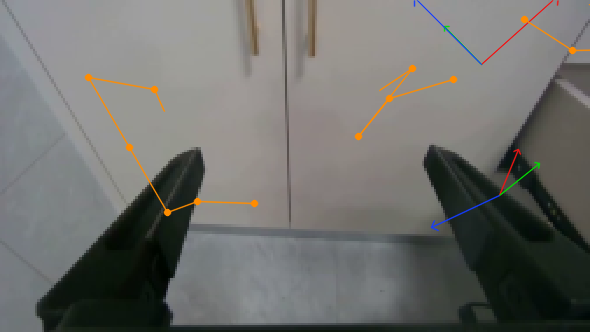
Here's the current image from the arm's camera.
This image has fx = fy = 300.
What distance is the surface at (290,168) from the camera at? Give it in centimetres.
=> 61.2 centimeters
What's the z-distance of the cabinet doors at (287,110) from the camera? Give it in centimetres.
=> 51.5 centimeters
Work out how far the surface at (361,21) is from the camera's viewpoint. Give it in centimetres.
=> 40.6 centimeters
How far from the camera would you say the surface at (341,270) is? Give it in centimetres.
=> 80.5 centimeters
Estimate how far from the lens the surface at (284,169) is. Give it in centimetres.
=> 61.5 centimeters
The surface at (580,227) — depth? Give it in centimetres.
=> 42.3 centimeters
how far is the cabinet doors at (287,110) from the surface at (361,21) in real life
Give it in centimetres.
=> 18.1 centimeters
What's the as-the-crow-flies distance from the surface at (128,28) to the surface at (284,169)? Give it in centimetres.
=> 35.3 centimeters
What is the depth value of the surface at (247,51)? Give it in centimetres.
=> 44.5 centimeters
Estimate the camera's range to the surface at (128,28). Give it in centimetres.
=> 43.2 centimeters
